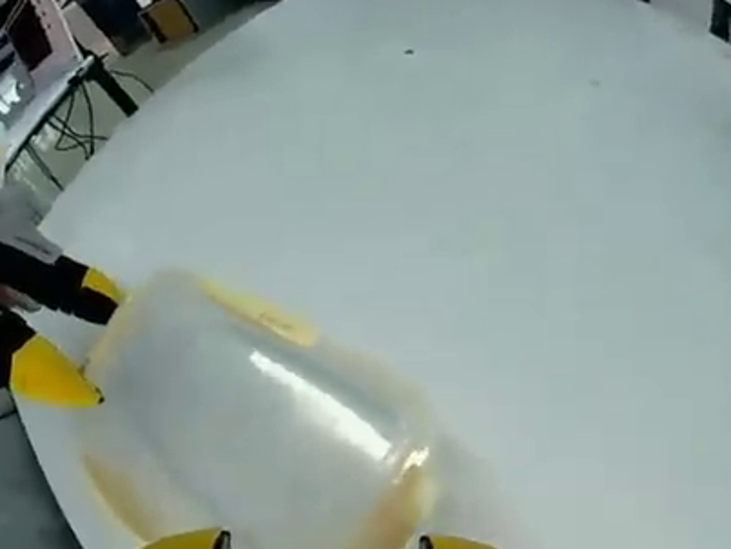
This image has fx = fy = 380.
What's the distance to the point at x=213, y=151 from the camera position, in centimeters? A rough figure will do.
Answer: I'd say 38 centimeters.
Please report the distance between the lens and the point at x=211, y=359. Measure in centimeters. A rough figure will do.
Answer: Somewhere near 23 centimeters.
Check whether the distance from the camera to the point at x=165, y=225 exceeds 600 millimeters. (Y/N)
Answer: N.
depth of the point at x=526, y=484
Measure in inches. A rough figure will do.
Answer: I'd say 6 inches.
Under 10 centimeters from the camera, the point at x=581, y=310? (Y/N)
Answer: N.
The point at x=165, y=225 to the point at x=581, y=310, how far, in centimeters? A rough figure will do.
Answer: Somewhere around 35 centimeters.
